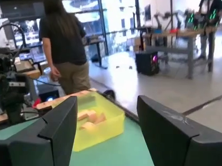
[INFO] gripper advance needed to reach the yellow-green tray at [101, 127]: 30.9 cm.
